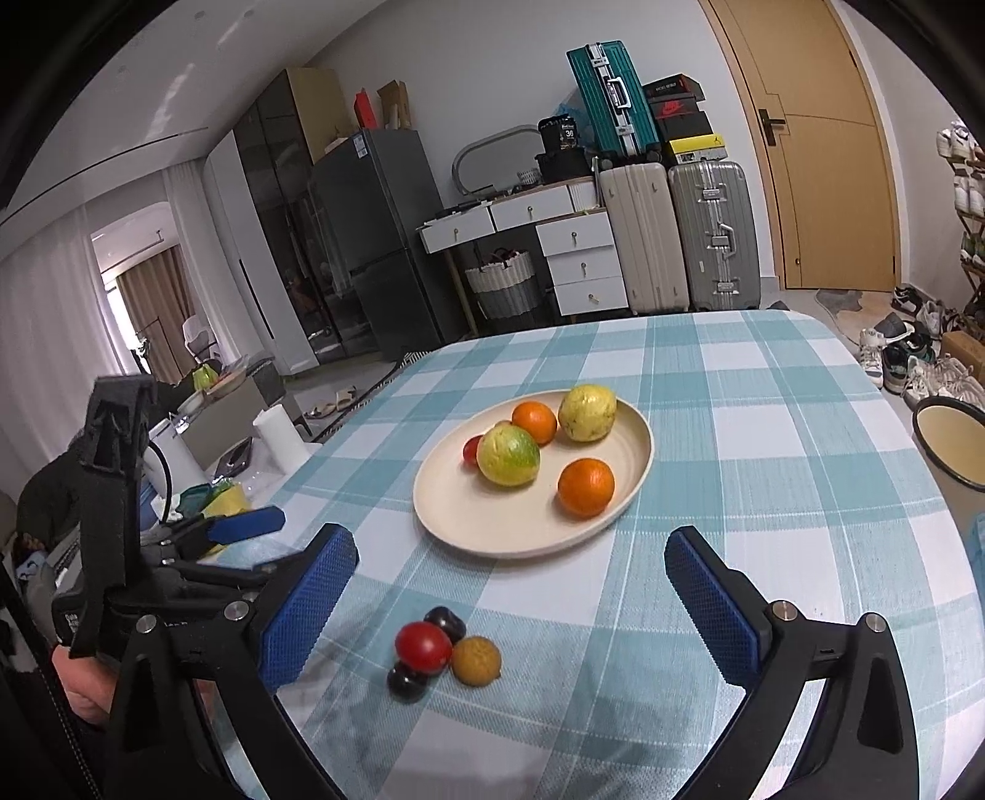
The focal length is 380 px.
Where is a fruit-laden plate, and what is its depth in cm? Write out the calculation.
Location: (493, 524)
Edge pixels: (415, 515), (653, 436)
Apparent span = sqrt((653 - 415)^2 + (515 - 436)^2) = 251 px
Actual span ≈ 20.6 cm
Depth = focal length * actual span / apparent span = 380 * 20.6 / 251 = 31.2 cm
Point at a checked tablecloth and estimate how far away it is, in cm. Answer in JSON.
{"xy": [770, 431], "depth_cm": 28.9}
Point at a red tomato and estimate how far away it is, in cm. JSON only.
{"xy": [422, 645], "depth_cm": 18.5}
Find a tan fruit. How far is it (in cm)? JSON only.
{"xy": [476, 660], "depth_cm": 18.1}
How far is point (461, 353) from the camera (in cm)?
69.4
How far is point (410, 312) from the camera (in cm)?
226.9
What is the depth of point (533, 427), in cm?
35.2
